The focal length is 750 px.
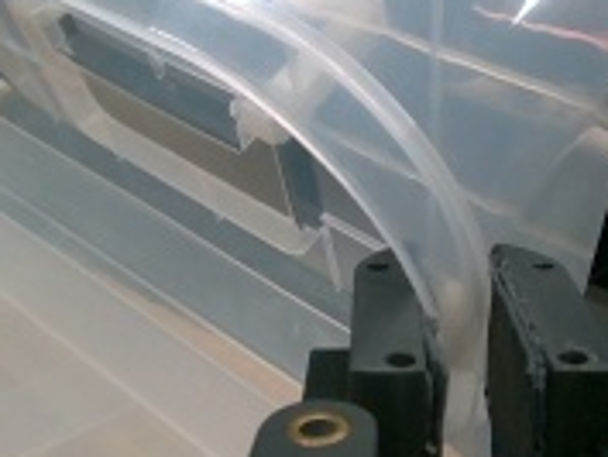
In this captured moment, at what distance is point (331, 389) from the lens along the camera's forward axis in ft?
0.277

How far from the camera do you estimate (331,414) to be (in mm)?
71

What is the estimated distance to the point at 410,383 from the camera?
7.7 cm

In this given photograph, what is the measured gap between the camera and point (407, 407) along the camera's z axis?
0.077 metres

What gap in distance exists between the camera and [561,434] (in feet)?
0.236

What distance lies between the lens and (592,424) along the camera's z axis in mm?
71

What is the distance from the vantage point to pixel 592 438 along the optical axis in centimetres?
7.1

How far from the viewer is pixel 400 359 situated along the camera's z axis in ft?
0.263

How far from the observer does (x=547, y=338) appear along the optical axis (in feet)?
0.252
